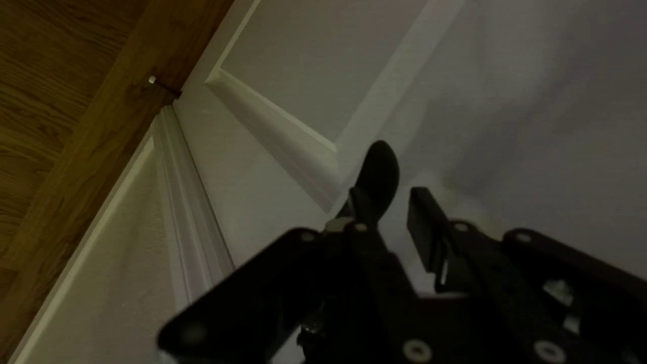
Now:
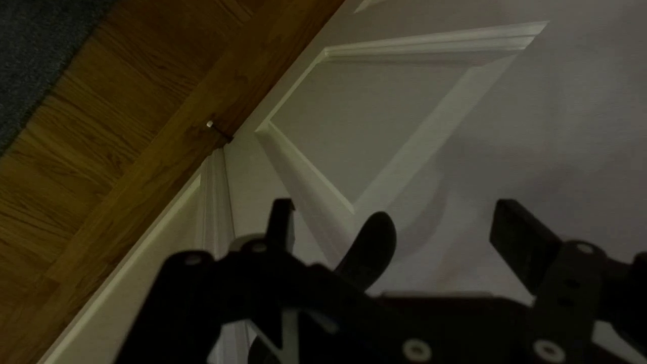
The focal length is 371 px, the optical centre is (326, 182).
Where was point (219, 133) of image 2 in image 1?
[164, 88]
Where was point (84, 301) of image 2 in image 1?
[50, 284]
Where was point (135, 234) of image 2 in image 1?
[92, 208]
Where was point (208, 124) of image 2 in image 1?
[150, 80]
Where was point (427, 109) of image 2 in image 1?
[400, 31]
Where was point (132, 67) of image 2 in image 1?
[47, 22]
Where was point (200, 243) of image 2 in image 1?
[169, 210]
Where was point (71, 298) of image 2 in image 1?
[35, 284]
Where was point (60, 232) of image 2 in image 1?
[6, 218]
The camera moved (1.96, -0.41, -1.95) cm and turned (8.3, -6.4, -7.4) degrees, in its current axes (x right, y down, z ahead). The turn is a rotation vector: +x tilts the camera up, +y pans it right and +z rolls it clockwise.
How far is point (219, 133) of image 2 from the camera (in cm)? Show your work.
Match in image 1: (164, 88)
Lens distortion: small
Corrected for the turn = (164, 88) rotated by (-8.3, 6.4, 7.4) degrees = (224, 130)
Disparity in x = 224 − 219 = 5 px, too small to triangulate
Depth by eye ≈ 105.7 cm
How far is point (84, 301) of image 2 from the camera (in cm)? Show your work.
Match in image 1: (50, 284)
Lens distortion: small
Corrected for the turn = (50, 284) rotated by (-8.3, 6.4, 7.4) degrees = (86, 301)
Disparity in x = 86 − 84 = 2 px, too small to triangulate
Depth by eye ≈ 109.0 cm
